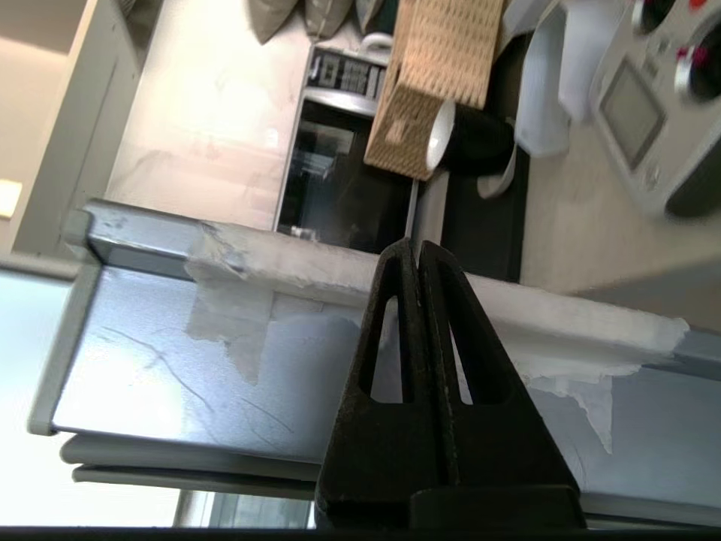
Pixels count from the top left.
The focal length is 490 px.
In this image, which is closer: the basket at 441,68 or the mug at 472,140?
mug
What's the z-distance of the surface at 534,264 from the camera, in inches? Leave out the unit.
21
Any idea how far the basket at 441,68 is from the mug at 472,140, in inches? Leave out the unit.
7
